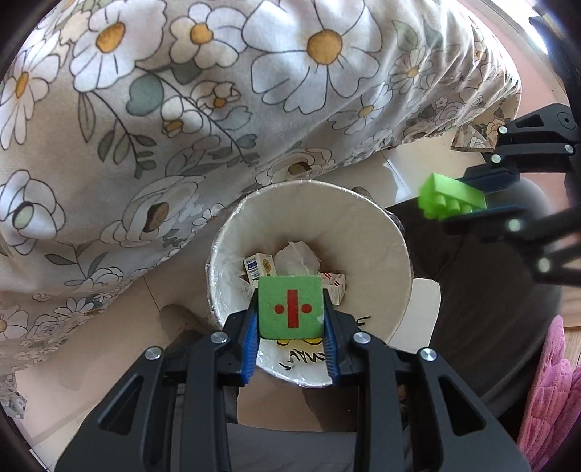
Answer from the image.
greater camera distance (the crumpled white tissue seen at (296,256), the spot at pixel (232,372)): The crumpled white tissue seen at (296,256)
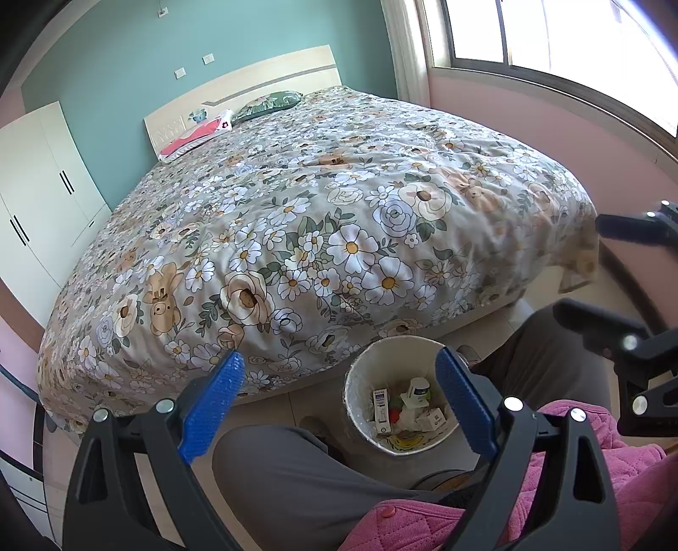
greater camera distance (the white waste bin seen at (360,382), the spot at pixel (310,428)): The spot at pixel (310,428)
